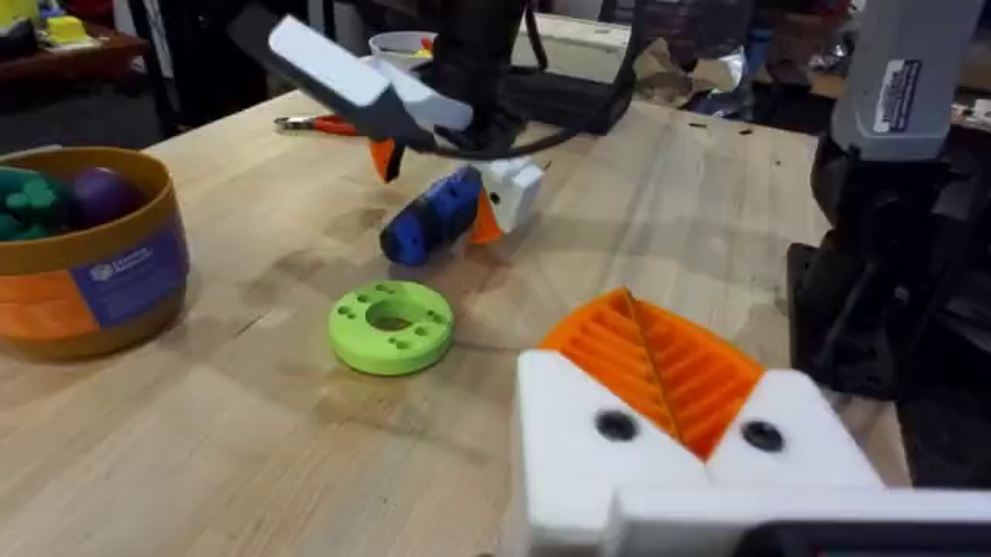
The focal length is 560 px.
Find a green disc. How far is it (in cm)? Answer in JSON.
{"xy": [394, 316], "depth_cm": 42.9}
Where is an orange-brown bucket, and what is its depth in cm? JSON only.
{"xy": [90, 280], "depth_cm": 34.2}
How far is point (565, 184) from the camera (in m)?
0.656
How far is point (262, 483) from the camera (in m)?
0.314
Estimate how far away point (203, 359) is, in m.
0.387
